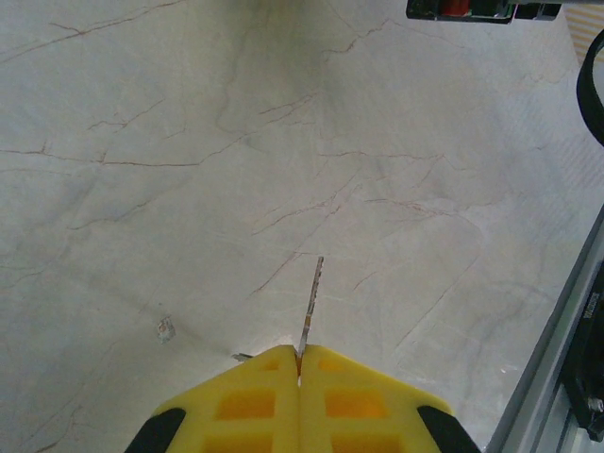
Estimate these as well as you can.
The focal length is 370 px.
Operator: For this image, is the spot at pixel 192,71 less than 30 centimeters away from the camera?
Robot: yes
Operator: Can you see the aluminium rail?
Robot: yes
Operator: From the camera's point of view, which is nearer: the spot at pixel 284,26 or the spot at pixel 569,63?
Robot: the spot at pixel 284,26
